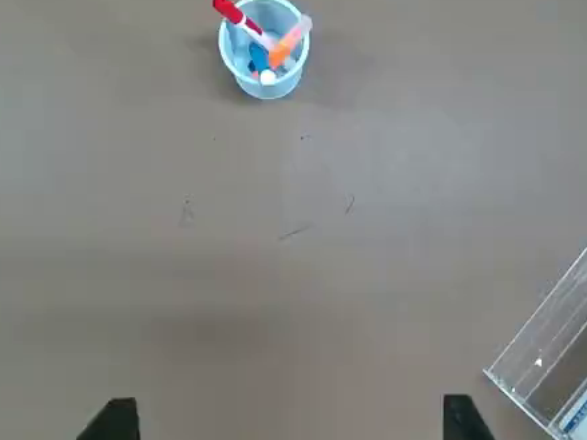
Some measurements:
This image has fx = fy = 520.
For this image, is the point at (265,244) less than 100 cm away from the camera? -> Yes.
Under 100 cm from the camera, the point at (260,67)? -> Yes.
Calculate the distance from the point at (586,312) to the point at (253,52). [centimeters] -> About 50.2 cm.
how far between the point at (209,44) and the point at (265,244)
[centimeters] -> About 24.3 cm.
